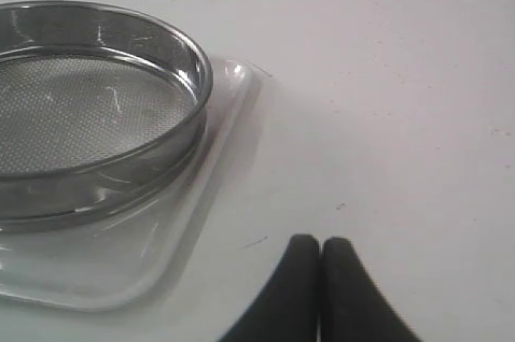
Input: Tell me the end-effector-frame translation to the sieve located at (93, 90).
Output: Left 6.7 inches, down 1.5 inches and forward 11.7 inches.
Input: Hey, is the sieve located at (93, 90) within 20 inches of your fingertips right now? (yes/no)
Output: Yes.
